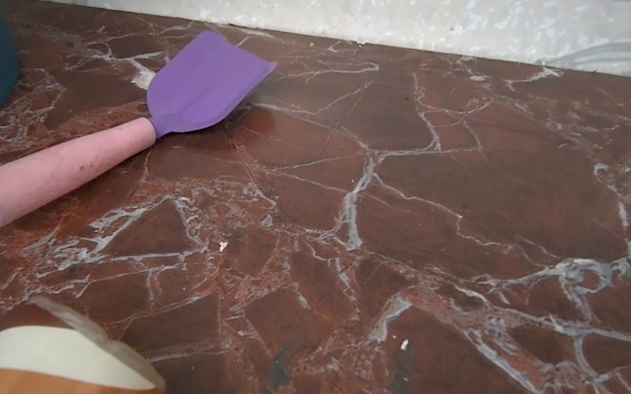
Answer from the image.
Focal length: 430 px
The spot at (400,5) and the spot at (412,344): which one is nearer to the camera? Reply in plain English. Answer: The spot at (412,344) is in front.
Between the spot at (369,47) and the spot at (381,181), how far is it? A rough figure will do. Reply in plain English. Answer: Best guess: 166 mm.
What's the camera's distance to the spot at (33,274)? A rough figure will do. Reply in plain English. Answer: Around 199 mm.
Distance, the spot at (226,296) to the spot at (400,5)? A rough figure will do. Reply in plain English. Answer: ~322 mm
what is distance between the spot at (412,344) and the spot at (33,274)
A rough figure will do. Reply in plain English. Answer: My estimate is 185 mm.
